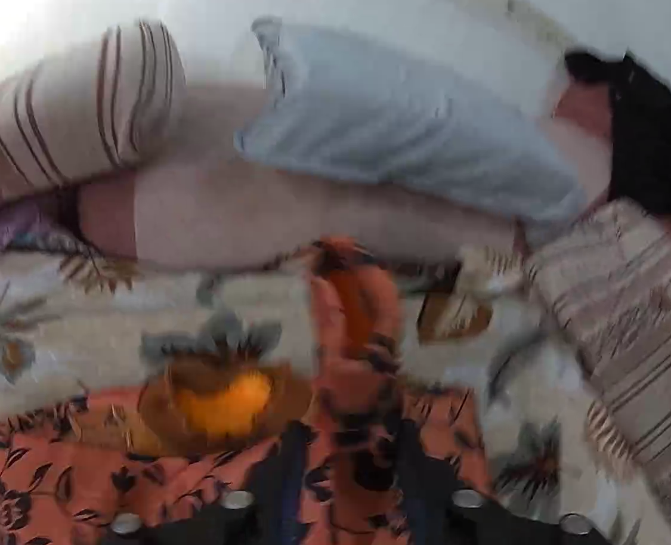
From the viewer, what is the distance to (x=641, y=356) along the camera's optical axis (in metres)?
0.417

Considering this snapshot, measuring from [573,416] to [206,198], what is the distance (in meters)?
0.574

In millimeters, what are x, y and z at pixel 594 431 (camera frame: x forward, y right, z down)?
(392, 376, 211)

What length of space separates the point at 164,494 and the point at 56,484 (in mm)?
94

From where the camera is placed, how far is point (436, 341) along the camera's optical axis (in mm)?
470

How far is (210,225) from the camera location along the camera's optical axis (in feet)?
1.485

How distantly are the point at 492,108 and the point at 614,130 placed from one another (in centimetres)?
34.1

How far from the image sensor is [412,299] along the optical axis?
49.8cm

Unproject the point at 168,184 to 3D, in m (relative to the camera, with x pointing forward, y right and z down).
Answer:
(0.423, -0.209, -0.118)

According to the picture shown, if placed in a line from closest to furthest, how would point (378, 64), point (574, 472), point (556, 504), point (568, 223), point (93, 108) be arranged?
point (93, 108), point (556, 504), point (574, 472), point (378, 64), point (568, 223)

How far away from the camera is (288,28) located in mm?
525

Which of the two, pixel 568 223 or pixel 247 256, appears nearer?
pixel 247 256

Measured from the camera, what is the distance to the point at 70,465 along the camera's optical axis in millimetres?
200

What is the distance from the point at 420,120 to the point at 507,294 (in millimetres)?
355

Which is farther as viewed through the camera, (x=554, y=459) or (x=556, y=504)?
(x=554, y=459)

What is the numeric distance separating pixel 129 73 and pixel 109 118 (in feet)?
0.147

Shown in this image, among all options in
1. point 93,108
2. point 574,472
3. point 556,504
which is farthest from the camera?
point 574,472

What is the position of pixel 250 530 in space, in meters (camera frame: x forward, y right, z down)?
(0.062, -0.019, 0.054)

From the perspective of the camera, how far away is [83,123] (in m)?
0.253

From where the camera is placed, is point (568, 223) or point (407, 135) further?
point (568, 223)

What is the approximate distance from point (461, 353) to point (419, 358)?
0.230ft

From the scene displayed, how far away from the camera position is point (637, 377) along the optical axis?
1.330 feet

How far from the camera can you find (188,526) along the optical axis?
0.195 feet
